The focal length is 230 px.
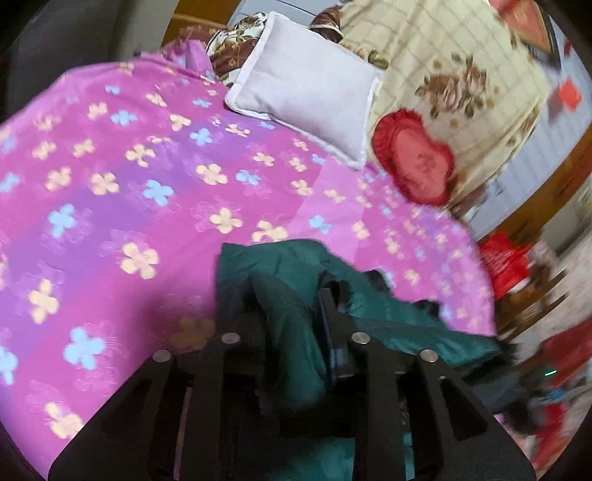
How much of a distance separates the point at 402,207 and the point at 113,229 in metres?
0.670

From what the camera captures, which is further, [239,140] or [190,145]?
[239,140]

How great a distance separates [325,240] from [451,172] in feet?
2.952

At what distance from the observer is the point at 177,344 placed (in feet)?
0.536

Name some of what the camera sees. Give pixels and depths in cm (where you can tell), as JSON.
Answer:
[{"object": "red heart cushion", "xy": [414, 159], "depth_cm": 75.4}, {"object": "white pillow", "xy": [307, 85], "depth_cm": 47.5}, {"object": "dark green quilted jacket", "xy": [296, 266], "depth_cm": 19.0}, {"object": "flowered cream quilt", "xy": [455, 70]}, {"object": "pink flowered cover", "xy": [130, 192], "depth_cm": 21.3}]

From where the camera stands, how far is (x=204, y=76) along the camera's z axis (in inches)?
18.52

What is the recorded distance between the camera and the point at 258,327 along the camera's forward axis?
84 mm

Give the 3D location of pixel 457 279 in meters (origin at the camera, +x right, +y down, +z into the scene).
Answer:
(0.520, 0.118, 0.579)

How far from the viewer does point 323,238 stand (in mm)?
338

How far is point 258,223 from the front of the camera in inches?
11.36

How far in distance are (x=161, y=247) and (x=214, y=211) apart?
0.272ft

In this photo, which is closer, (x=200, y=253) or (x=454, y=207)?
(x=200, y=253)

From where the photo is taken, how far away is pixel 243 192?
305mm

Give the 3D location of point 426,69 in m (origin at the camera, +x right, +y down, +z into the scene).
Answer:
(0.495, -0.641, 0.553)

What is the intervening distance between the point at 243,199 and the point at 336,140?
0.388 metres

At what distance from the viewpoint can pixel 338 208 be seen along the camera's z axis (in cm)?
40.6

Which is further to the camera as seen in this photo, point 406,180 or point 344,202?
point 406,180

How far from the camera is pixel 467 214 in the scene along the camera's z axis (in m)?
0.945
